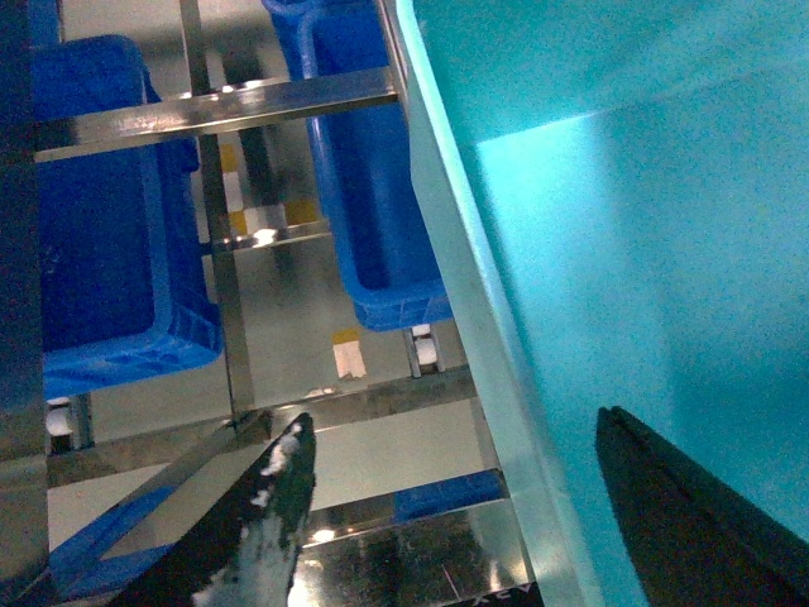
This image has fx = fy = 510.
Operator: Using the camera on the wrist, should the hand be nudged up or down to point right at the turquoise bin?
Robot: Up in the wrist-cam view.
Operator: Q: lateral offset of the turquoise bin from the end effector's fingertips.
Robot: Probably 7.8 cm right.
Operator: From the tips of the fingers, how far forward along the approach axis is the turquoise bin?
Robot: The turquoise bin is 15.0 cm ahead.
